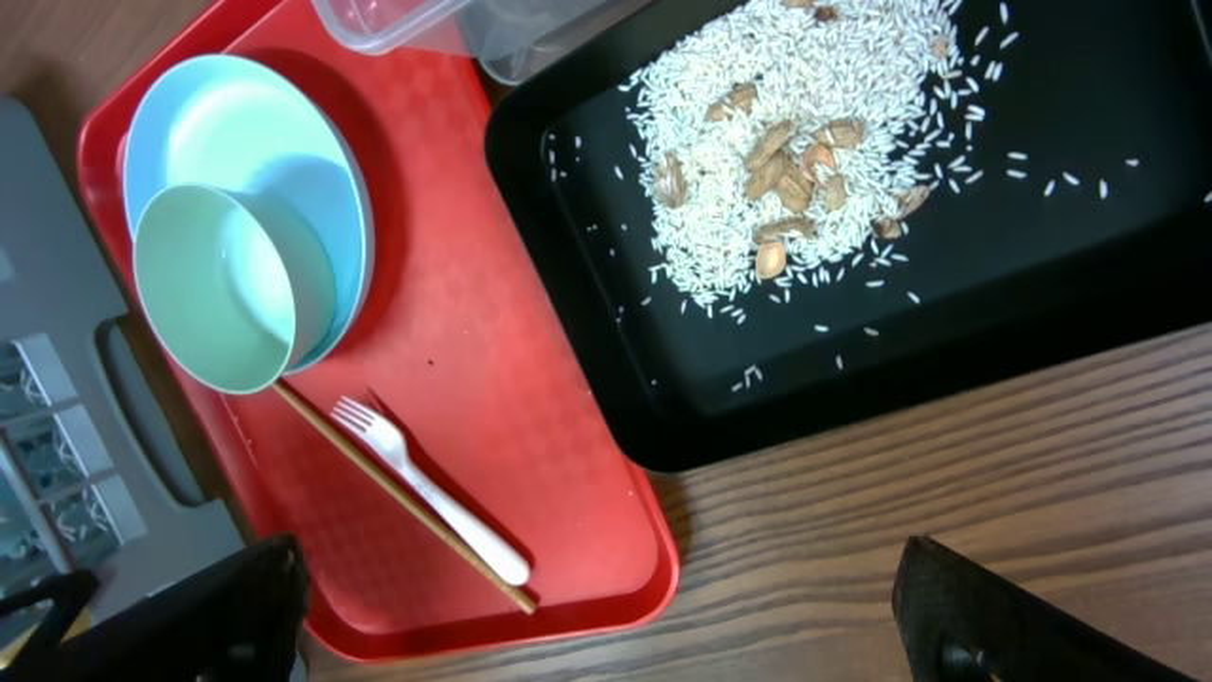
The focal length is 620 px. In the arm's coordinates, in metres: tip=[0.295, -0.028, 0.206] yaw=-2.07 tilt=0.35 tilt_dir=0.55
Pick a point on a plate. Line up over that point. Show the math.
Plate: pixel (233, 133)
Spot straight below the gripper: (740, 306)
Gap right in the image: about -0.298 m
Gap up in the image: about 0.083 m
Image right, in the arm's axes = (cos(yaw), sin(yaw)) = (cos(-2.07), sin(-2.07)) = (-0.479, -0.878)
Image up, in the arm's axes = (-sin(yaw), cos(yaw)) = (0.878, -0.479)
Move = gap right * image right + gap up * image up = -0.298 * (-0.479, -0.878) + 0.083 * (0.878, -0.479) = (0.216, 0.222) m
Target = tip + move = (0.295, -0.028) + (0.216, 0.222) = (0.511, 0.194) m
Length of the move = sqrt(0.216^2 + 0.222^2) = 0.310 m
Lined up to begin with (within 0.02 m)? 0.310 >= 0.02, so no
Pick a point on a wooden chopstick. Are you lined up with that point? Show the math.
Wooden chopstick: pixel (447, 538)
Spot straight below the gripper: (740, 306)
Gap right in the image: about -0.169 m
Gap up in the image: about -0.160 m
Image right, in the arm's axes = (cos(yaw), sin(yaw)) = (cos(-2.07), sin(-2.07)) = (-0.479, -0.878)
Image up, in the arm's axes = (-sin(yaw), cos(yaw)) = (0.878, -0.479)
Move = gap right * image right + gap up * image up = -0.169 * (-0.479, -0.878) + (-0.160) * (0.878, -0.479) = (-0.060, 0.225) m
Target = tip + move = (0.295, -0.028) + (-0.060, 0.225) = (0.235, 0.197) m
Length of the move = sqrt((-0.060)^2 + 0.225^2) = 0.233 m
Lined up (within 0.02 m)? 0.233 >= 0.02, so no
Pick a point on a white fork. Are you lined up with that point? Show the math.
White fork: pixel (368, 425)
Spot straight below the gripper: (740, 306)
Gap right in the image: about -0.222 m
Gap up in the image: about -0.092 m
Image right, in the arm's axes = (cos(yaw), sin(yaw)) = (cos(-2.07), sin(-2.07)) = (-0.479, -0.878)
Image up, in the arm's axes = (-sin(yaw), cos(yaw)) = (0.878, -0.479)
Move = gap right * image right + gap up * image up = -0.222 * (-0.479, -0.878) + (-0.092) * (0.878, -0.479) = (0.026, 0.239) m
Target = tip + move = (0.295, -0.028) + (0.026, 0.239) = (0.321, 0.211) m
Length of the move = sqrt(0.026^2 + 0.239^2) = 0.240 m
Lined up (within 0.02 m)? 0.240 >= 0.02, so no
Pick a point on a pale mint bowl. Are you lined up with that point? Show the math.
Pale mint bowl: pixel (233, 271)
Spot straight below the gripper: (740, 306)
Gap right in the image: about -0.315 m
Gap up in the image: about 0.000 m
Image right, in the arm's axes = (cos(yaw), sin(yaw)) = (cos(-2.07), sin(-2.07)) = (-0.479, -0.878)
Image up, in the arm's axes = (-sin(yaw), cos(yaw)) = (0.878, -0.479)
Move = gap right * image right + gap up * image up = -0.315 * (-0.479, -0.878) + 0.000 * (0.878, -0.479) = (0.151, 0.277) m
Target = tip + move = (0.295, -0.028) + (0.151, 0.277) = (0.446, 0.249) m
Length of the move = sqrt(0.151^2 + 0.277^2) = 0.315 m
Lined up (within 0.02 m)? 0.315 >= 0.02, so no
